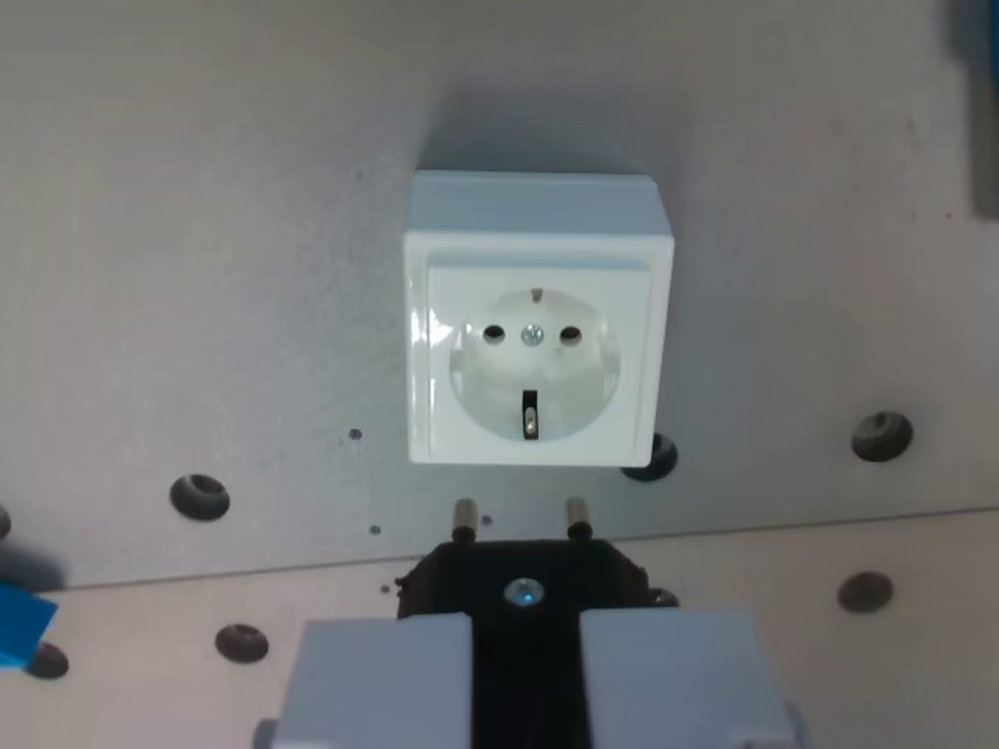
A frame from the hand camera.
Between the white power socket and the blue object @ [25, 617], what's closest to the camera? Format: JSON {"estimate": "white power socket"}
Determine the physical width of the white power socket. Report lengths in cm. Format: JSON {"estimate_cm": 5.8}
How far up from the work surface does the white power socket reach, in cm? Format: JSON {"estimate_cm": 5.1}
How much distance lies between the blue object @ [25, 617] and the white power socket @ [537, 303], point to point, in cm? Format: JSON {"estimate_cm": 19.5}
